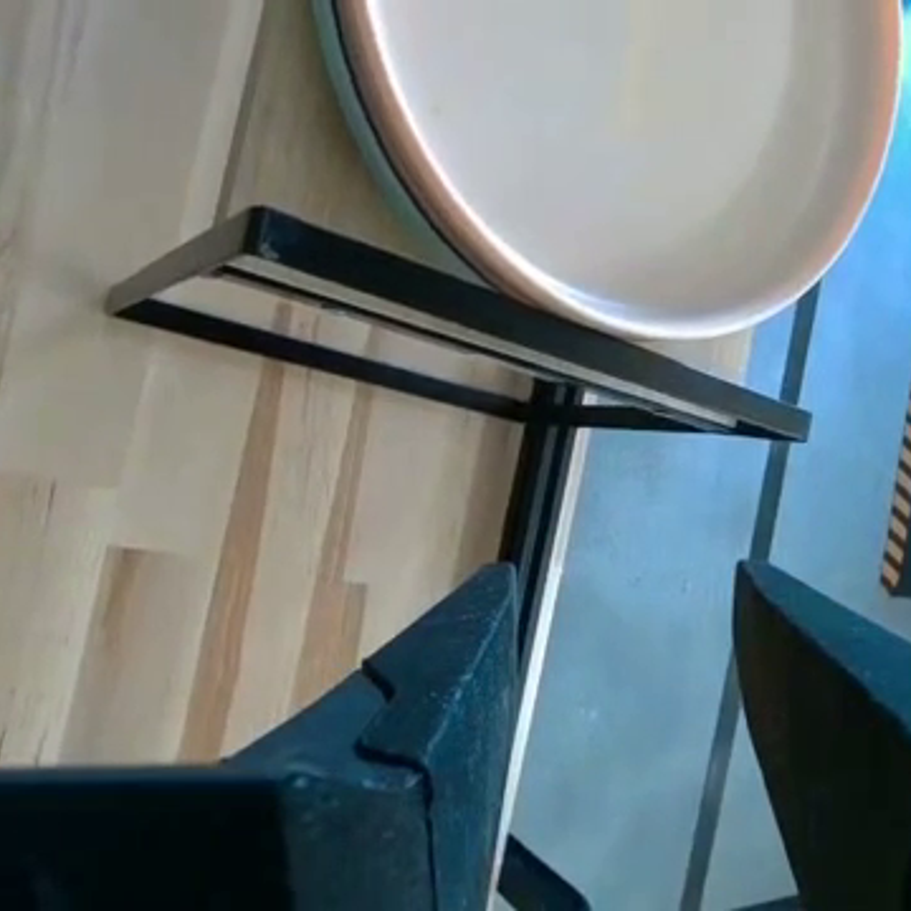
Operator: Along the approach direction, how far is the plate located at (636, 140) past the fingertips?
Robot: approximately 165 mm
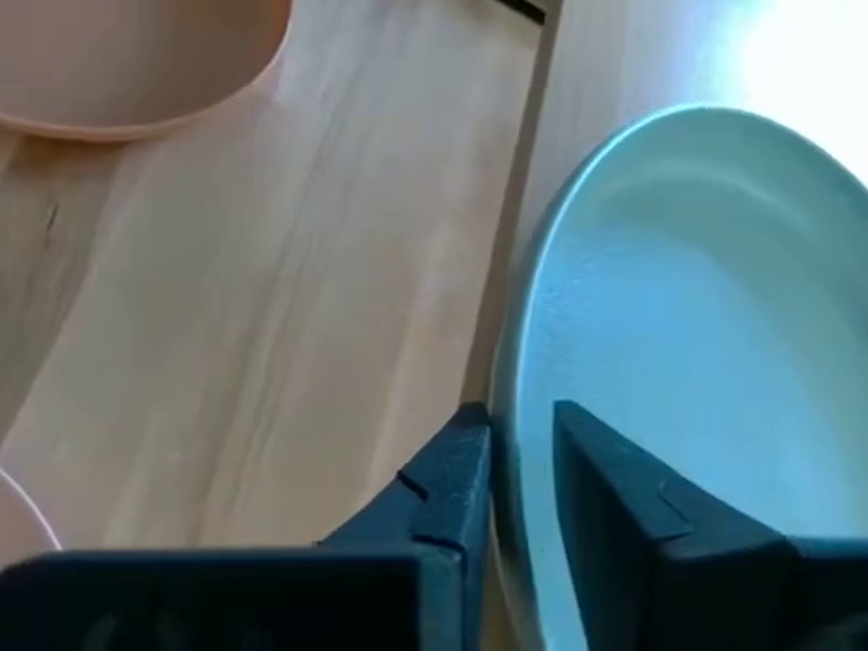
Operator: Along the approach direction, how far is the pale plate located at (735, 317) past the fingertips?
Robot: approximately 63 mm
